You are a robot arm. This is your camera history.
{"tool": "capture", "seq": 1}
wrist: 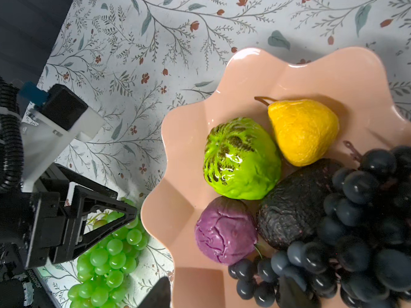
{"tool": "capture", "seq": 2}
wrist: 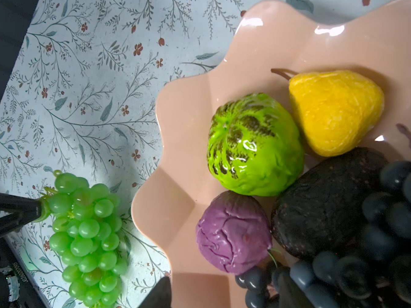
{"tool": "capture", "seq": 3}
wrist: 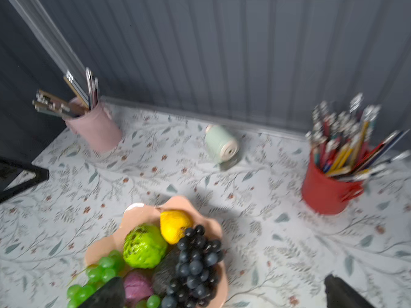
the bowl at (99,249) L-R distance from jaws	left 22.2 cm
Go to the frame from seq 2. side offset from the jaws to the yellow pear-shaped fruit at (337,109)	right 6.8 cm
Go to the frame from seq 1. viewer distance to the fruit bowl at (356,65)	15.6 cm
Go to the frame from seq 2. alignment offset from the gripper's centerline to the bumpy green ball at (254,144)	right 1.8 cm, then up 4.5 cm
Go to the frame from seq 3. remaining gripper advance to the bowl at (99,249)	20.7 cm
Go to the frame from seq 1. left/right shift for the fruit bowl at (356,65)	right 10.1 cm
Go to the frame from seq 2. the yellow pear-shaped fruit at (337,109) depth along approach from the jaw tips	6.4 cm
